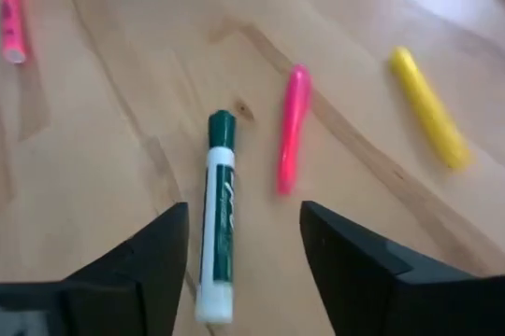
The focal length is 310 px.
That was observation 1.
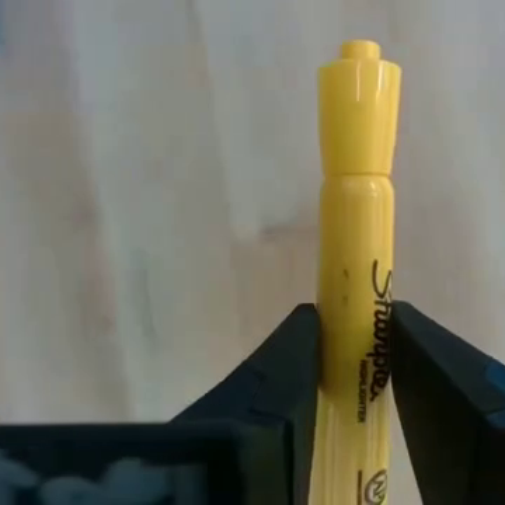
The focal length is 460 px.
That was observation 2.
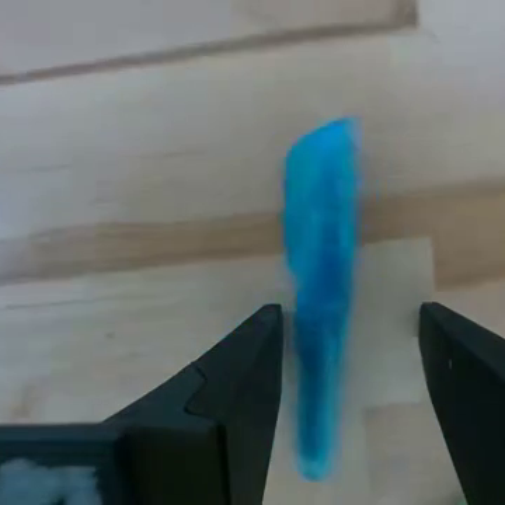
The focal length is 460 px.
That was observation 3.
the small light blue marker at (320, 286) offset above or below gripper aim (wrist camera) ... up 11 millimetres
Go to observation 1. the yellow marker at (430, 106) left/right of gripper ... right
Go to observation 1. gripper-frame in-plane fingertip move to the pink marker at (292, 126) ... right 32 millimetres, up 13 millimetres
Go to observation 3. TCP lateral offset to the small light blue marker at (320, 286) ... left 10 millimetres
